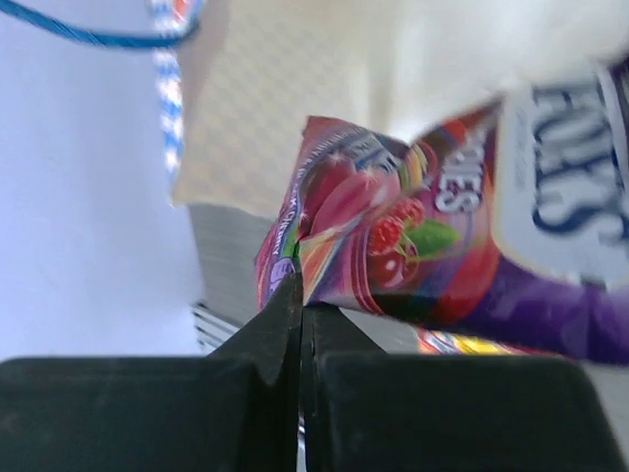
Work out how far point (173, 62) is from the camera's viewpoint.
0.65 metres
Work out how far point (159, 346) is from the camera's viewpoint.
0.79 metres
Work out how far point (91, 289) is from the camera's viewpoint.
0.70 metres
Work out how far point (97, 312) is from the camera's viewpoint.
0.71 metres
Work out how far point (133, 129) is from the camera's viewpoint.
0.71 metres
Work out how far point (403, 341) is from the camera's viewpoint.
0.44 metres
